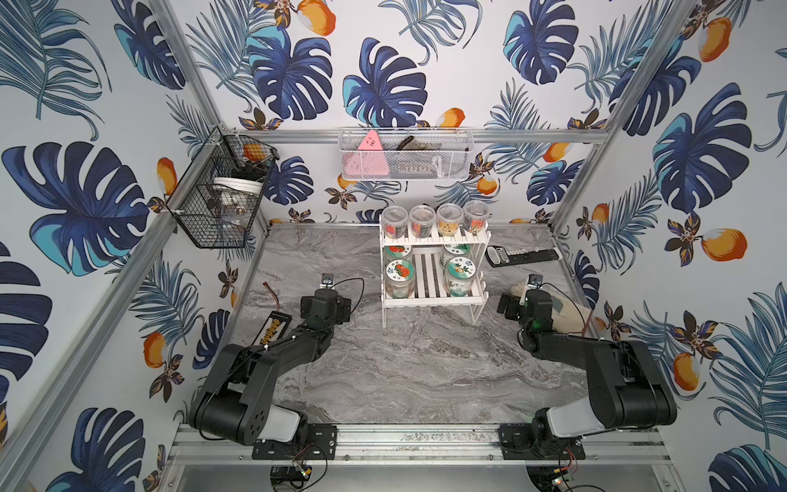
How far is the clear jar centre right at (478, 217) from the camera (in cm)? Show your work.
Physical span: about 9.5 cm
Endpoints: (478, 199), (478, 235)
Span in pixels = 235 - 199 = 36 px
Focal length: about 310 px
Depth = focal length * physical span / span in pixels = 310 * 9.5 / 36 = 81.8 cm
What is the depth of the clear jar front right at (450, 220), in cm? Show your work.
Physical span: about 9.0 cm
Endpoints: (450, 203), (450, 236)
Span in pixels = 236 - 203 = 33 px
Depth = focal length * physical span / span in pixels = 310 * 9.0 / 33 = 84.5 cm
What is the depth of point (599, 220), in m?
1.021
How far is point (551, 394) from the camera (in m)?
0.836
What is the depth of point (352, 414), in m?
0.807
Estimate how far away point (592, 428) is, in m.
0.530
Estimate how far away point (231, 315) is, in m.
1.037
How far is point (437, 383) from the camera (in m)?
0.857
